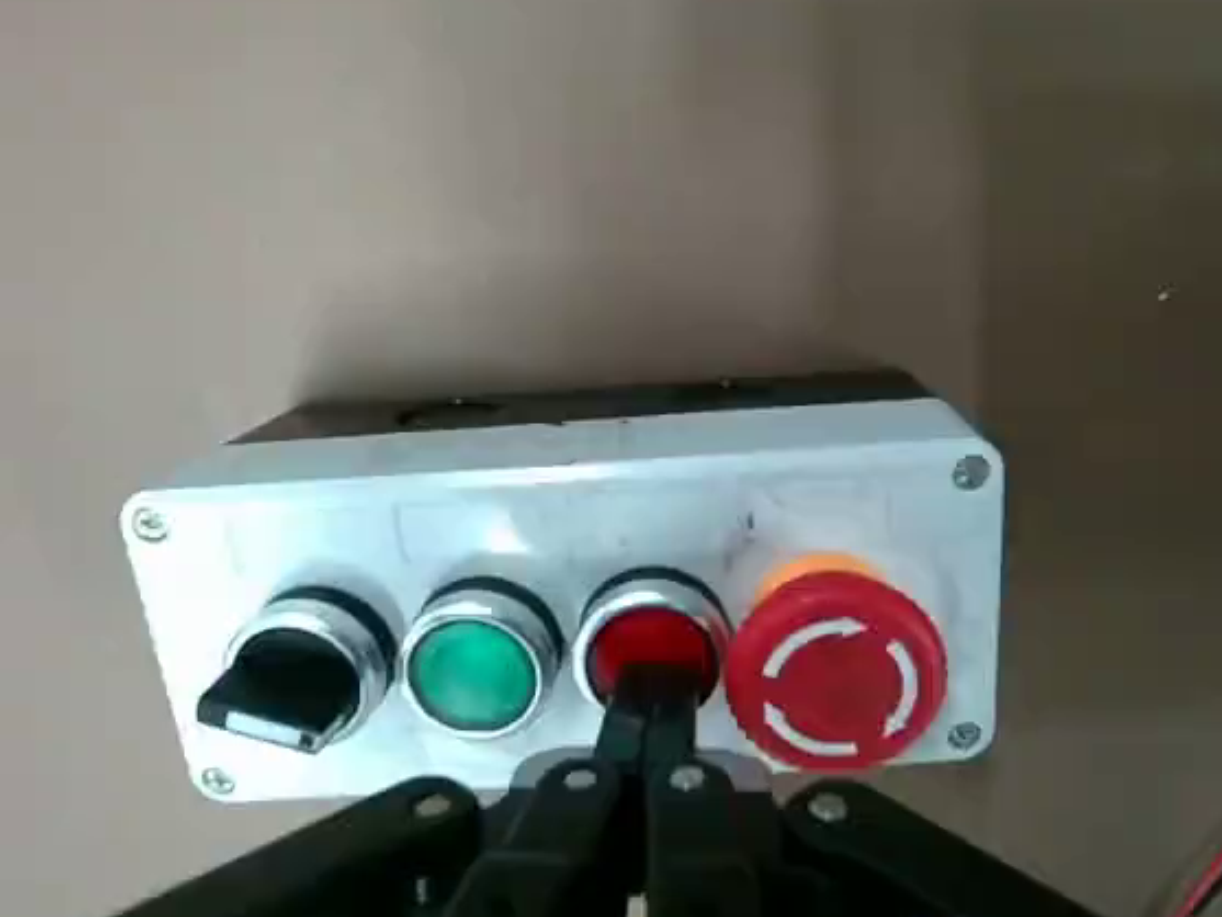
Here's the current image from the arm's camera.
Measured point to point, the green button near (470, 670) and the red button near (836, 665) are 0.07 m apart.
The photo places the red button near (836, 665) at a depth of 0.15 m.
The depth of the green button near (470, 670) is 0.16 m.
